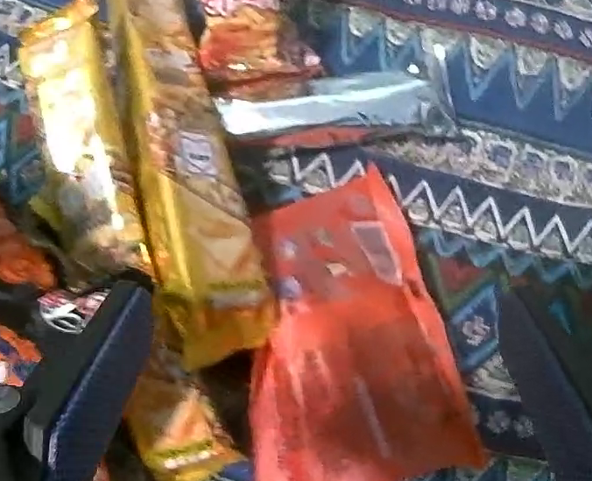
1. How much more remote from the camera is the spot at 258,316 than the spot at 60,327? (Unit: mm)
61 mm
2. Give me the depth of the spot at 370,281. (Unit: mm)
231 mm
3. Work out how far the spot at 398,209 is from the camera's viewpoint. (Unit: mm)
250 mm
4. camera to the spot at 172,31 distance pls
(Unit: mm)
257 mm
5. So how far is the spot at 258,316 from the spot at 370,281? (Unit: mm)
51 mm
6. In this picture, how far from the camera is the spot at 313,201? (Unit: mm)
247 mm
